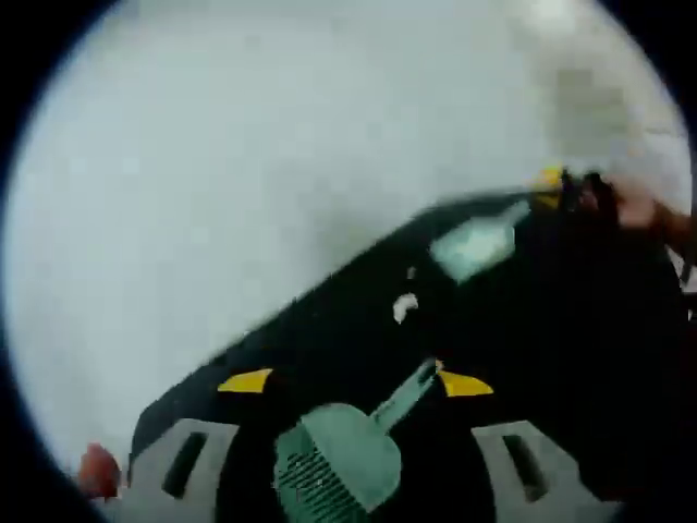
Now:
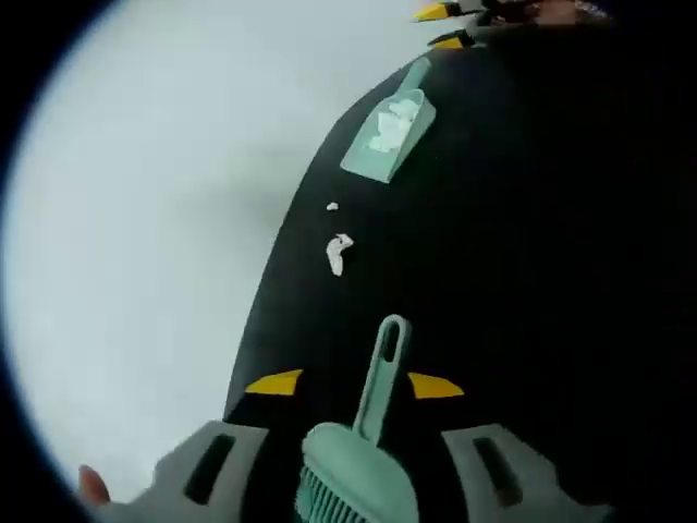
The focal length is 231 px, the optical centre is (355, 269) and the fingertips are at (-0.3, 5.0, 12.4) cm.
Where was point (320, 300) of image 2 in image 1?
[373, 333]
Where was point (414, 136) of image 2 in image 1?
[492, 261]
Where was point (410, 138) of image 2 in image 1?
[489, 261]
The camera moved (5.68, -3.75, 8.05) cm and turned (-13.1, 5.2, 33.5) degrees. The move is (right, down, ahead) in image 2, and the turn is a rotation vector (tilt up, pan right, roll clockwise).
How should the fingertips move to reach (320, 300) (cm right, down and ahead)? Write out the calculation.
Match in image 1: (373, 333)
Lens distortion: small
With the camera's turn undone = (373, 333) rotated by (13.1, -5.2, -33.5) degrees = (369, 267)
Shift in x = 369 - 320 = 49 px
Pixels from centre = 369 - 355 = 14 px
Depth = (focal length * move right - pixels from centre * move ahead) / shift = (231 * 5.68 - 14 * 8.05) / 49 = (1312.08 - 112.7) / 49 = 1199.38 / 49 = 24.5 cm
Right of the camera = (x - centre x) * depth / focal length = (320 - 355) * 24.5 / 231 = -3.7 cm
Down from the camera = (y - centre y) * depth / focal length = (300 - 269) * 24.5 / 231 = 3.3 cm
Offset = (right, down, depth) - fingertips = (-3.7, 3.3, 24.5) - (-0.3, 5.0, 12.4) = (-3.4, -1.7, 12.1) cm
Is that point where the fingertips would close? no
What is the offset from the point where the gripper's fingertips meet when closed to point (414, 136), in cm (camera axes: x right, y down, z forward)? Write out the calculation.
Match in image 1: (492, 261)
Lens distortion: too large to triangulate
Depth ~ 21.5 cm
Right of the camera ~ 6.4 cm
Down from the camera ~ -14.4 cm
Offset = (right, down, depth) - fingertips = (6.4, -14.4, 21.5) - (-0.3, 5.0, 12.4) = (6.7, -19.4, 9.1) cm
Is that point where the fingertips would close? no
